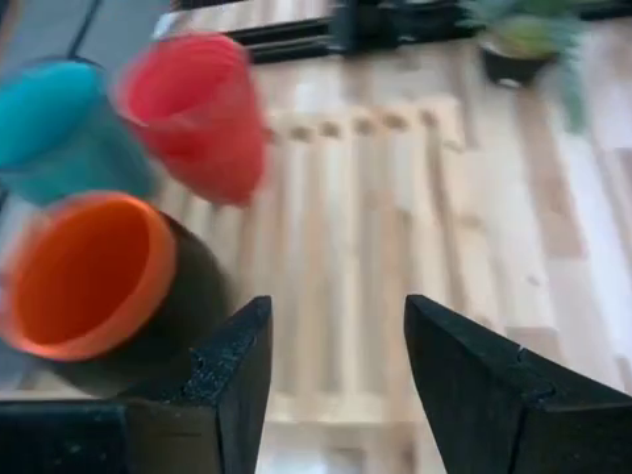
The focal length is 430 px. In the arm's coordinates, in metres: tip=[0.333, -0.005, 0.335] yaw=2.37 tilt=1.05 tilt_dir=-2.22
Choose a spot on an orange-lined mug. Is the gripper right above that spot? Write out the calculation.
Orange-lined mug: pixel (91, 285)
Where the gripper would land: (382, 471)
Error right in the picture ≈ -0.165 m
Error up in the picture ≈ 0.094 m
Picture right, in the arm's axes = (cos(yaw), sin(yaw)) = (cos(2.37), sin(2.37)) = (-0.717, 0.697)
Picture up, in the arm's axes = (-sin(yaw), cos(yaw)) = (-0.697, -0.717)
Move = error right × picture right + error up × picture up = -0.165 × (-0.717, 0.697) + 0.094 × (-0.697, -0.717) = (0.053, -0.182) m
Target = tip + move = (0.333, -0.005) + (0.053, -0.182) = (0.386, -0.187) m
Distance to move = √(0.053² + (-0.182)²) = 0.190 m
Lined up (within 0.02 m)? 0.190 ≥ 0.02, so no
